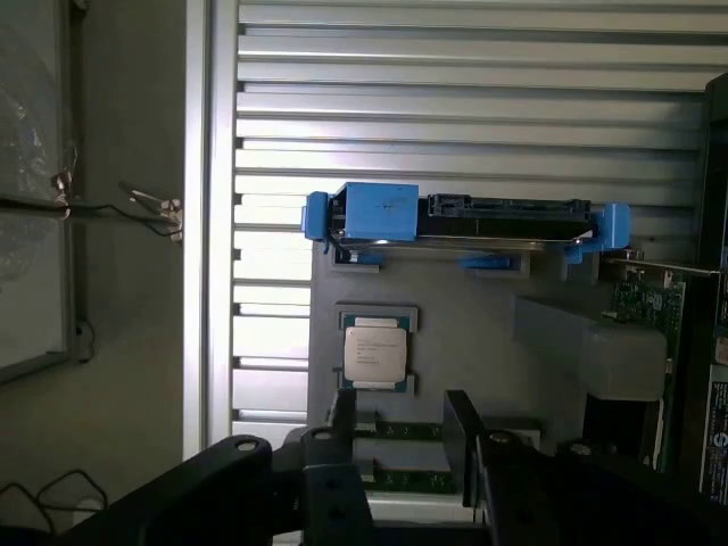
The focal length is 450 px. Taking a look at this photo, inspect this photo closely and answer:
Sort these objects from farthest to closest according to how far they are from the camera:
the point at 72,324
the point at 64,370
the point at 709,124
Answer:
the point at 64,370, the point at 72,324, the point at 709,124

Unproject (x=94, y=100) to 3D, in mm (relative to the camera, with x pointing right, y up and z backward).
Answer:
(-675, 448, -1115)

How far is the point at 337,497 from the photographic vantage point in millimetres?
82

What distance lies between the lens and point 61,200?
1.616 feet

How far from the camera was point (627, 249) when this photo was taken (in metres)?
0.266

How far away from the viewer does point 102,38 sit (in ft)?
3.644

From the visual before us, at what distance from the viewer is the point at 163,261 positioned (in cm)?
114.7

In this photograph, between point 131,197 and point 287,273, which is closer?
point 287,273

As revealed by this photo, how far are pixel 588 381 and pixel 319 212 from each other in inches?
5.27

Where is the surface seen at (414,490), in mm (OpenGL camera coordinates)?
(35, -146, -306)

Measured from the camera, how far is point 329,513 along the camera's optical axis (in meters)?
0.077

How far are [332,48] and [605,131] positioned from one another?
7.99 inches

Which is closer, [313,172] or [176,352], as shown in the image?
[313,172]

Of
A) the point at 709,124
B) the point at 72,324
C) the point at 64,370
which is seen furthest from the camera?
the point at 64,370

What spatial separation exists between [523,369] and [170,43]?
118.0cm

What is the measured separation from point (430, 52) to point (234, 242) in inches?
7.70

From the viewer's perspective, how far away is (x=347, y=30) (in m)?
0.317

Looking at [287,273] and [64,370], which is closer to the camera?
[287,273]

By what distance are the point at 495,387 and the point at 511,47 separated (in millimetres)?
241

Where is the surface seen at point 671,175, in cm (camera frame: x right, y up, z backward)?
(22.0, 7.3, -31.6)

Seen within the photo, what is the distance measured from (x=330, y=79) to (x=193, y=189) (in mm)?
126

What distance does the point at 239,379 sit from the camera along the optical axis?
0.332 m

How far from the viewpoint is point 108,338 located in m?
1.169
